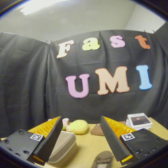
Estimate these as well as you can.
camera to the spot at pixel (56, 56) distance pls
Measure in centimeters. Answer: ~109.7 cm
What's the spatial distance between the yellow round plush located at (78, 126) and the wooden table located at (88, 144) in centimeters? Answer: ~18.3 cm
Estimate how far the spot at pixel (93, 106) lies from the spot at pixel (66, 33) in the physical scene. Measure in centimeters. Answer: ~143.4 cm
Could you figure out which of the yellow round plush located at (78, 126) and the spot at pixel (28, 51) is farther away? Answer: The spot at pixel (28, 51)
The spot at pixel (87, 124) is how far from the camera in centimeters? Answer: ~55.9 cm
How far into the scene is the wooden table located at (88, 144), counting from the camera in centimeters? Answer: ~37.3 cm
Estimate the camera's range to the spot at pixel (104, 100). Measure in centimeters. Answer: ~82.7 cm
